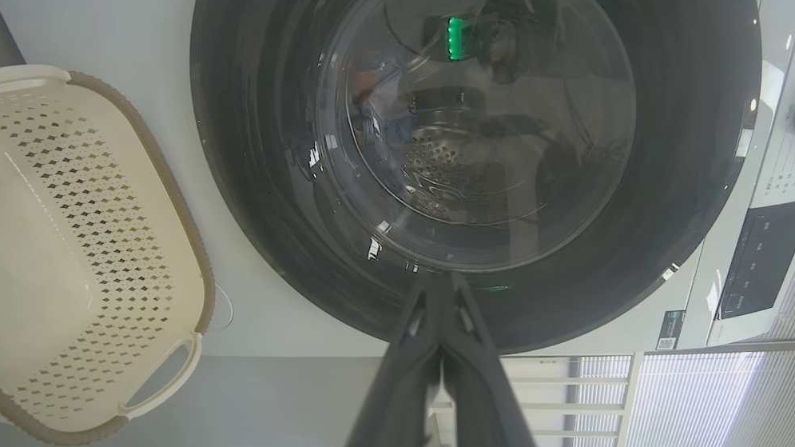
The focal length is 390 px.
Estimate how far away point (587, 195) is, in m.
0.37
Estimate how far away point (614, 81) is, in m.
0.34
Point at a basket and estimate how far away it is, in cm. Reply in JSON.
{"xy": [77, 280], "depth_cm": 42.6}
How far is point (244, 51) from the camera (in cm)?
31.2
